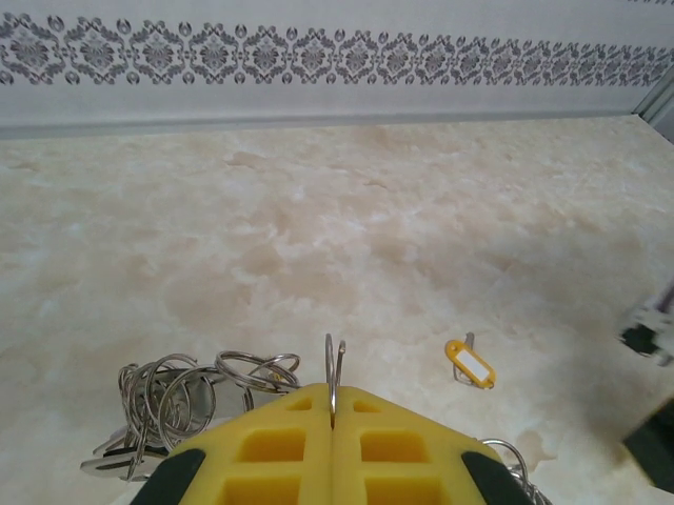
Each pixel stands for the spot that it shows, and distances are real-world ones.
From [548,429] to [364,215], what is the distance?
0.869ft

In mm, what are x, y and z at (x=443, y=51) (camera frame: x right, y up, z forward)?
(157, 282, 565)

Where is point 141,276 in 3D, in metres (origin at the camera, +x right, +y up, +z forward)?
(-0.164, -0.018, 0.359)

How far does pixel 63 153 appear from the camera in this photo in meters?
0.430

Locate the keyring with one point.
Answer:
(333, 366)

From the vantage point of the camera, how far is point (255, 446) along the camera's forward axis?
72 mm

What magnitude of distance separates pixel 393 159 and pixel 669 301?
0.325 meters

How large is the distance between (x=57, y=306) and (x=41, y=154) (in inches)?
7.58

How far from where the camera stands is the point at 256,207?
1.423 feet

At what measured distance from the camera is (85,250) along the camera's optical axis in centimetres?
36.5

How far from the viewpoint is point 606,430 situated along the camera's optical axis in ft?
1.156

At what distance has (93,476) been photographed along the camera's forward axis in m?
0.264

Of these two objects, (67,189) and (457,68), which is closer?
(67,189)

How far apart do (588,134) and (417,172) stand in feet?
1.192

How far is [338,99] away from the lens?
0.569m

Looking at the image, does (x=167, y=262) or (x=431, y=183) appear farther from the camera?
(x=431, y=183)

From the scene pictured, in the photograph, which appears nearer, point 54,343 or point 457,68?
point 54,343

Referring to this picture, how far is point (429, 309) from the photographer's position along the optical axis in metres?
0.395
